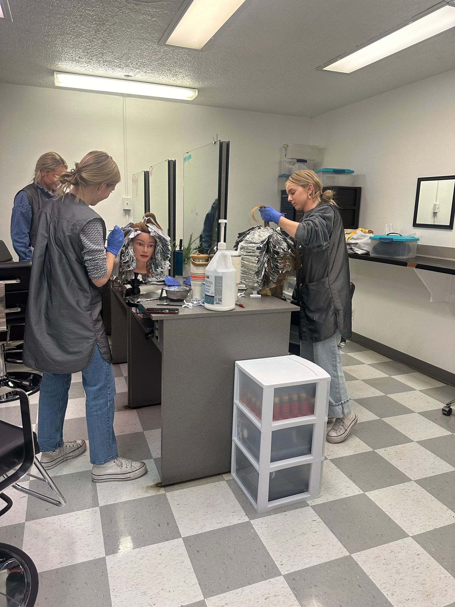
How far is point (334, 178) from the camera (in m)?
4.219
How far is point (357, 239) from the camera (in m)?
3.752
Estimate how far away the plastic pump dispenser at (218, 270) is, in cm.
178.1
